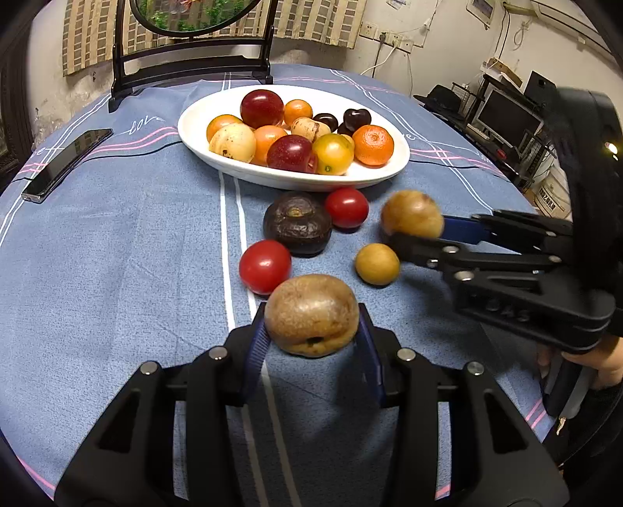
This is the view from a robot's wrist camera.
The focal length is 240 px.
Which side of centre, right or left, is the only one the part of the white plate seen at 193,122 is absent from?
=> Right
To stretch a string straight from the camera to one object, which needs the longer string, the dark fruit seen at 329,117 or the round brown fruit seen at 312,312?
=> The dark fruit
